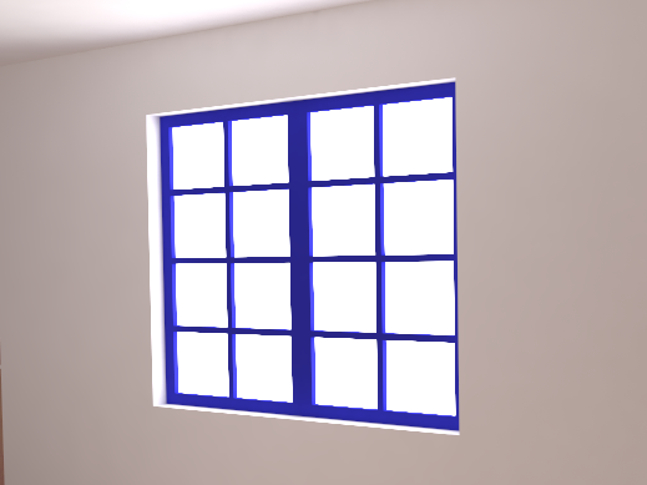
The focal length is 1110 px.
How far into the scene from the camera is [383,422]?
475 centimetres

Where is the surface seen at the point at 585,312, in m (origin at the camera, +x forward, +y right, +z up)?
(4.12, 0.98, -0.26)

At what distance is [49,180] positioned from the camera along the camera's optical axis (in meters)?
5.86

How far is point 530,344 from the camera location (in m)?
4.25

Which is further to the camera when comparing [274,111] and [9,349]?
[9,349]

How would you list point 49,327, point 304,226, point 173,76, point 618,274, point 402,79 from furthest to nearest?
point 49,327
point 173,76
point 304,226
point 402,79
point 618,274

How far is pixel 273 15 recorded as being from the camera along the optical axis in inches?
193

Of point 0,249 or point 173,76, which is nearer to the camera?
point 173,76

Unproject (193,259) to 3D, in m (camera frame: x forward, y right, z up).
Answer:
(5.40, -0.63, -0.09)

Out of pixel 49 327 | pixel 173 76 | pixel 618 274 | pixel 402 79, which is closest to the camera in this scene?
pixel 618 274

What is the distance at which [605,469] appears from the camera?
13.4 feet

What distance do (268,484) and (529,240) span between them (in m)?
1.70

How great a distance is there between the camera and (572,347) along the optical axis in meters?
4.15

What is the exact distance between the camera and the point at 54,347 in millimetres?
5852

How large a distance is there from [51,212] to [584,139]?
2968mm

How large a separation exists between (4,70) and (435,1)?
2.69 metres

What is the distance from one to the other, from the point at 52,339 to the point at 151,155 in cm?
118

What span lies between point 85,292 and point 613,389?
285 cm

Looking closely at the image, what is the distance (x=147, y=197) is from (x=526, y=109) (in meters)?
2.04

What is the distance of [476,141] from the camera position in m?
4.38

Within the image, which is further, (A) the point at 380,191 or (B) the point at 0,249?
(B) the point at 0,249

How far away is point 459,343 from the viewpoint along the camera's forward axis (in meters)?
4.43

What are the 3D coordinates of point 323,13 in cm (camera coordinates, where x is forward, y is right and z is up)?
(482, 0, 98)
